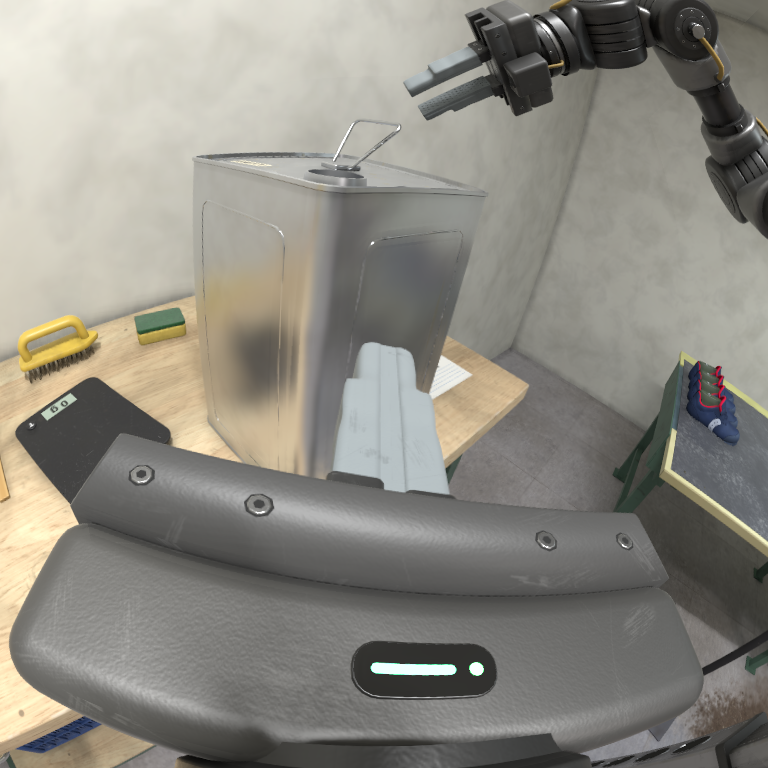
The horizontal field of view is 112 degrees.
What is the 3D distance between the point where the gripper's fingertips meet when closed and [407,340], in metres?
0.236

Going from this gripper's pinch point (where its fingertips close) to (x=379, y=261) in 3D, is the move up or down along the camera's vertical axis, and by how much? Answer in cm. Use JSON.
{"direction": "up", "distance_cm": 8.6}

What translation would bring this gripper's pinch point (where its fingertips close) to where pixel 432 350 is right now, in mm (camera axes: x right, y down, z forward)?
(56, -32, 288)

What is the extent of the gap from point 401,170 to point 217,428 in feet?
1.329

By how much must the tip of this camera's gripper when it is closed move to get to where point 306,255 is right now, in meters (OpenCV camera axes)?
(-0.051, -0.080, 0.097)

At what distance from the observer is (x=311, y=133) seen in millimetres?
782

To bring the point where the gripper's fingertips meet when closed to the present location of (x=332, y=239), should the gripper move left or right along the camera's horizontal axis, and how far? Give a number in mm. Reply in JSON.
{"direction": "left", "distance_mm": 33}

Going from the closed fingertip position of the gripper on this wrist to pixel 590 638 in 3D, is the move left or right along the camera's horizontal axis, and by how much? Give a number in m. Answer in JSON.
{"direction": "right", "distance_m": 0.033}

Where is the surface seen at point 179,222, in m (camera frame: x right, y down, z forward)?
(-0.419, -0.331, 0.681)

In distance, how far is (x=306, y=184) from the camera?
0.222 meters

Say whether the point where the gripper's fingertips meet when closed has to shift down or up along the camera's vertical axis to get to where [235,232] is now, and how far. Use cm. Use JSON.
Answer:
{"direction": "up", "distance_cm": 12.1}

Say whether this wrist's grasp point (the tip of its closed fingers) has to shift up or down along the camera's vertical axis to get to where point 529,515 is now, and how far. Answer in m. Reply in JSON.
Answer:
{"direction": "down", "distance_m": 0.031}

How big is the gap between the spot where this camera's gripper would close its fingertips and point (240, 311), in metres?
0.232

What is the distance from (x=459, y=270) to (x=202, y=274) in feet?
0.879

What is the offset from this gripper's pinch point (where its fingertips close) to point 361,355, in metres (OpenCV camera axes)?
(-0.007, -0.004, -0.016)

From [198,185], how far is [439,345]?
1.032 feet

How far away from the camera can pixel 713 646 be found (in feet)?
3.387

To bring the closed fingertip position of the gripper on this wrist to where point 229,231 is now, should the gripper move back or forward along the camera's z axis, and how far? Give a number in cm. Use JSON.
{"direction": "forward", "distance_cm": 15.1}

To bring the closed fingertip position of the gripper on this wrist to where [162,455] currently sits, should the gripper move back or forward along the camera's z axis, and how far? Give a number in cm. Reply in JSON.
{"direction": "back", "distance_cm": 9.3}

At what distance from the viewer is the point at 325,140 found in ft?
2.694
